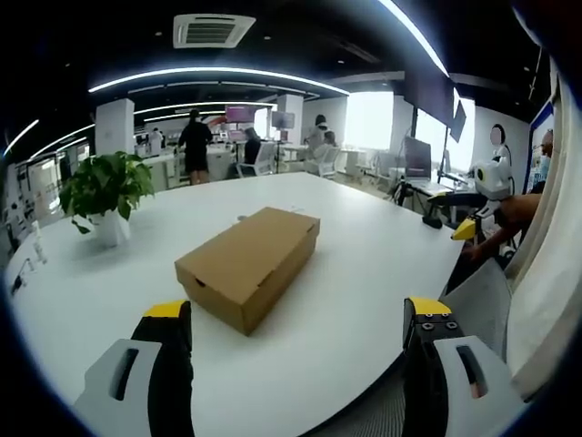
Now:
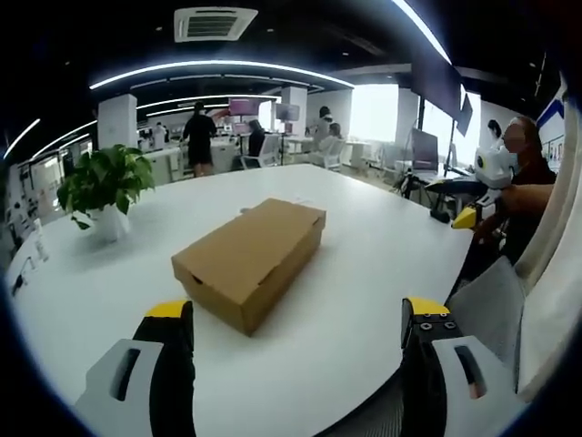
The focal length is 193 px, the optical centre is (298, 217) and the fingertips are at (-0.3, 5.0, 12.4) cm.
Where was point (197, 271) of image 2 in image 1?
[200, 275]
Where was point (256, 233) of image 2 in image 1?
[254, 240]
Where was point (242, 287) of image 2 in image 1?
[242, 288]
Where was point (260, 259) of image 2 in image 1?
[258, 264]
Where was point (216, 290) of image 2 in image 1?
[218, 292]
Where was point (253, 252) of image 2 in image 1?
[252, 257]
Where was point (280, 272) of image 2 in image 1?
[278, 275]
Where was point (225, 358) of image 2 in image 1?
[224, 357]
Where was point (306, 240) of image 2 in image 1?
[302, 246]
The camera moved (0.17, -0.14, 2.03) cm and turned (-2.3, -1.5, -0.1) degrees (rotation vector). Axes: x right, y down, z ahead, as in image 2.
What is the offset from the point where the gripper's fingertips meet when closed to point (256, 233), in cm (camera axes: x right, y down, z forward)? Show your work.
Same point in image 1: (254, 240)
Lens distortion: small
Without the rotation = (254, 240) rotated by (2.3, 1.5, 0.1) degrees = (259, 232)
Shift in x = 259 - 256 = 3 px, too small to triangulate
Depth by eye: about 34.0 cm
Right of the camera: about -7.4 cm
Down from the camera: about 3.0 cm
From the fingertips = (right, down, depth) - fingertips = (-7.4, 3.0, 34.0) - (-0.3, 5.0, 12.4) = (-7.1, -2.0, 21.6) cm
Between the fingers? no
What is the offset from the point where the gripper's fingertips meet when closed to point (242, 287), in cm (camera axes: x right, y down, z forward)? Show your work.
Same point in image 1: (242, 288)
Lens distortion: small
Without the rotation = (242, 288) rotated by (2.3, 1.5, 0.1) degrees = (248, 279)
Shift in y = 279 - 287 = -8 px, too small to triangulate
Depth by eye: about 22.4 cm
Right of the camera: about -7.0 cm
Down from the camera: about 8.8 cm
From the fingertips = (right, down, depth) - fingertips = (-7.0, 8.8, 22.4) - (-0.3, 5.0, 12.4) = (-6.7, 3.8, 10.0) cm
Between the fingers? no
